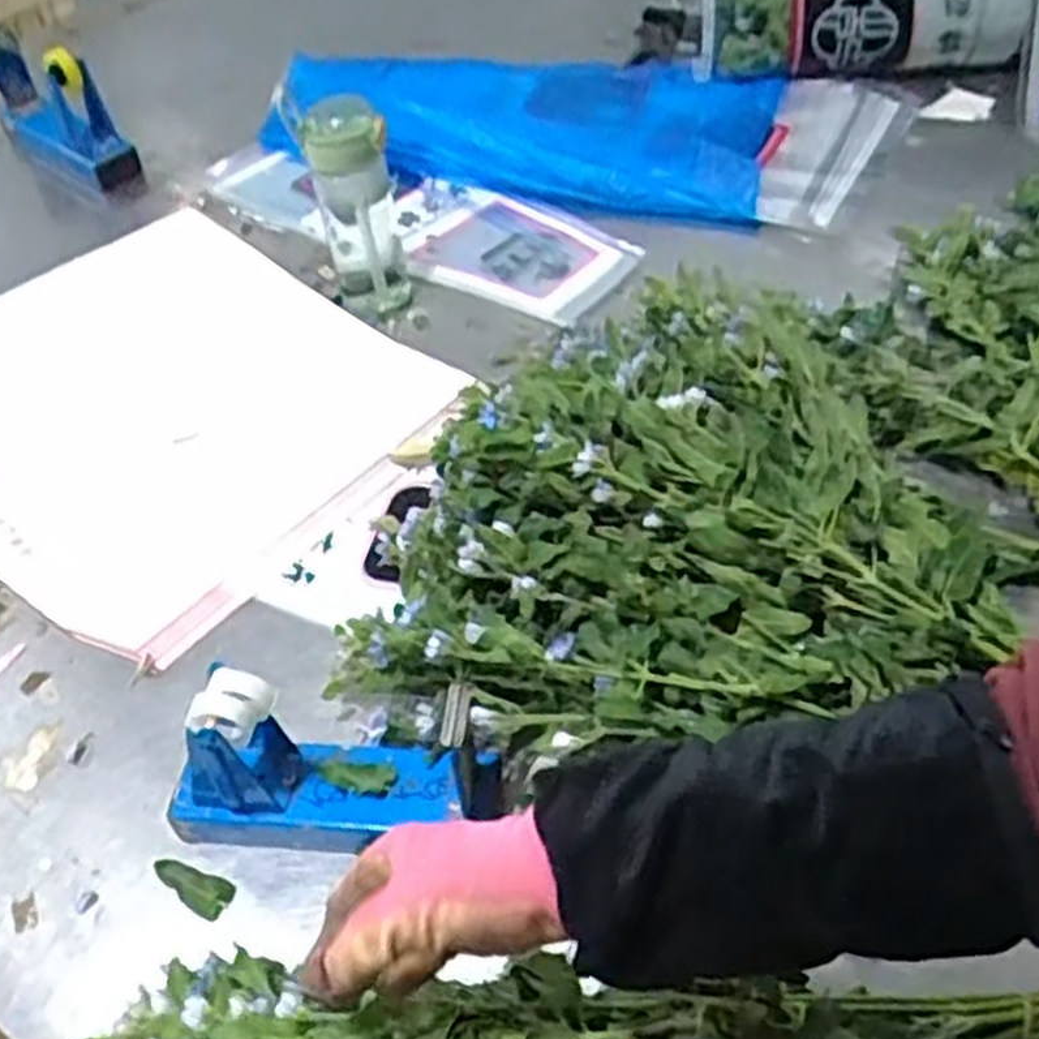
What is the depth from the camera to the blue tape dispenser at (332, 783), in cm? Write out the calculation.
Opposite edges: (185, 752), (502, 775)
Real span across the view ≈ 18.9 cm
Span in pixels = √((502 - 185)² + (775 - 752)²) = 318 px
Focal length ≈ 1040 px
Depth = focal length · real span / span in pixels = 1040 · 18.9 / 318 = 61.8 cm
